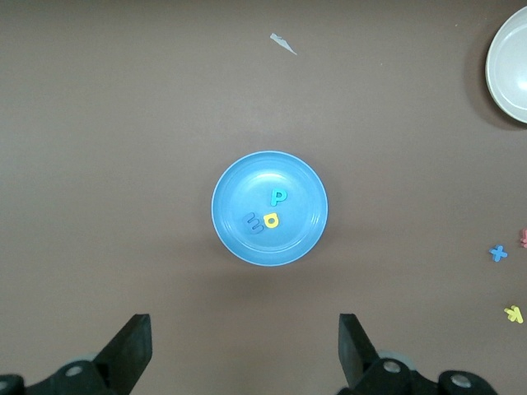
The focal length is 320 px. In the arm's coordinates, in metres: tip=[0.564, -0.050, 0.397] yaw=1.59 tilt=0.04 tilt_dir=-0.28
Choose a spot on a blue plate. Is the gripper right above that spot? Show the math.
Blue plate: pixel (269, 199)
Spot straight below the gripper: (263, 207)
Error right in the picture ≈ 0.011 m
Error up in the picture ≈ 0.015 m
Picture right, in the arm's axes = (cos(yaw), sin(yaw)) = (cos(1.59), sin(1.59)) = (-0.019, 1.000)
Picture up, in the arm's axes = (-sin(yaw), cos(yaw)) = (-1.000, -0.019)
Move = error right × picture right + error up × picture up = 0.011 × (-0.019, 1.000) + 0.015 × (-1.000, -0.019) = (-0.015, 0.011) m
Goal = tip + move = (0.564, -0.050) + (-0.015, 0.011) = (0.549, -0.039) m
Length of the move = √((-0.015)² + 0.011²) = 0.019 m
Lined up (within 0.02 m)? 0.019 < 0.02, so yes
